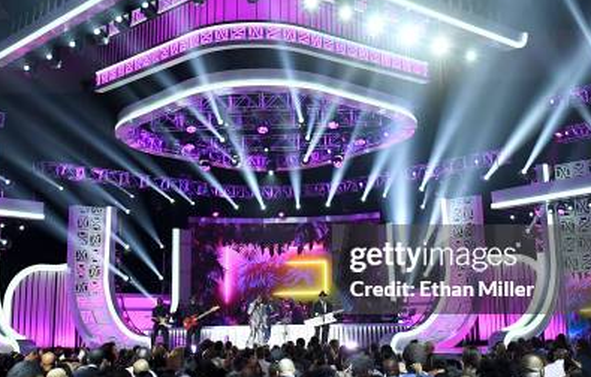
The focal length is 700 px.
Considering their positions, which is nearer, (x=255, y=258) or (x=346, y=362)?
(x=346, y=362)

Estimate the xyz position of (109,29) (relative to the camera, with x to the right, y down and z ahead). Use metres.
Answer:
(-3.39, -2.91, 12.48)

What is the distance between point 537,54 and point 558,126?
185 centimetres

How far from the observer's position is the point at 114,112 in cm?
1717

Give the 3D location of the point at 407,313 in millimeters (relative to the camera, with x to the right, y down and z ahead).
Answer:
(3109, 3476, 19742)

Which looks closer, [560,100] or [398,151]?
[560,100]

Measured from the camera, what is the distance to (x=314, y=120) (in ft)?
57.4

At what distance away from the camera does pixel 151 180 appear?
19370mm

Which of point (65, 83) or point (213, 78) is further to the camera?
point (65, 83)

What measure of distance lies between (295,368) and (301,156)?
13084mm

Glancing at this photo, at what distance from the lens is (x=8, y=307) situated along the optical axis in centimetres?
1732

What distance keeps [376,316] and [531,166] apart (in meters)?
6.19

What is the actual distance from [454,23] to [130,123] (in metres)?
7.27

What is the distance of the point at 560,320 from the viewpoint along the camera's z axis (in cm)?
1732

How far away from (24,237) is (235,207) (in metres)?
6.19

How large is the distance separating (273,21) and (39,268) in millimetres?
10050

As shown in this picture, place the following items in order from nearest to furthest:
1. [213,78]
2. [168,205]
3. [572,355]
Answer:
[572,355]
[213,78]
[168,205]

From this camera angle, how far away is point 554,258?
54.4 ft

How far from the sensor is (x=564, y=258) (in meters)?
16.5

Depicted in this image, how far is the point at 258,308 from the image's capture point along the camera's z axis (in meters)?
18.2

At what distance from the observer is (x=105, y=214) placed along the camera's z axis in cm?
1837

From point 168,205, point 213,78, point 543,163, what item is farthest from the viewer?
point 168,205

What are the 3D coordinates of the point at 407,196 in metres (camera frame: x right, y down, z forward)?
(3.22, 0.23, 20.33)
